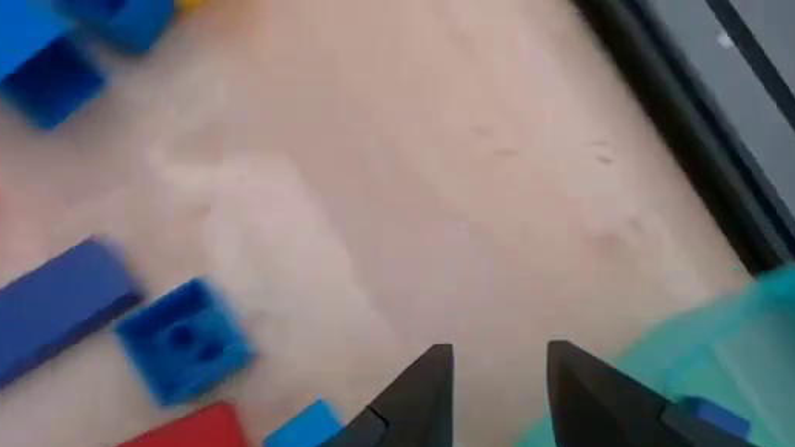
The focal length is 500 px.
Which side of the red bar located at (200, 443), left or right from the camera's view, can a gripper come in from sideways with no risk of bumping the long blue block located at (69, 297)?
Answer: right
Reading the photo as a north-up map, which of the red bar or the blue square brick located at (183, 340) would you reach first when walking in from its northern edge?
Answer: the blue square brick
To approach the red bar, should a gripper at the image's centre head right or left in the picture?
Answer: left
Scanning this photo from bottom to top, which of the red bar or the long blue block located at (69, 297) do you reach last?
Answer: the long blue block
